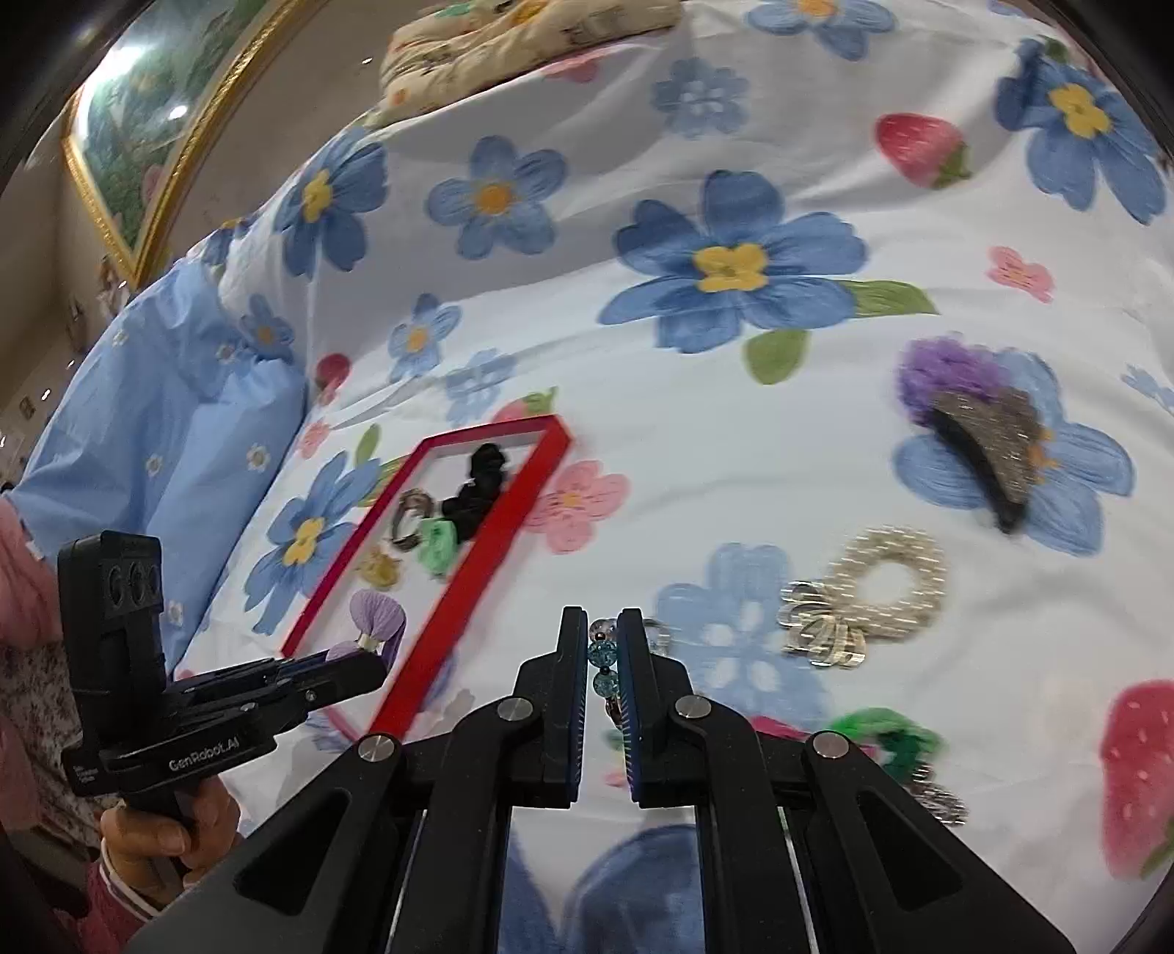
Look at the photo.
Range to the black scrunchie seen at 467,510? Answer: 35 centimeters
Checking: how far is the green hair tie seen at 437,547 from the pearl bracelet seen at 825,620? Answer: 28 centimeters
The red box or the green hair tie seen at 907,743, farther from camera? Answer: The red box
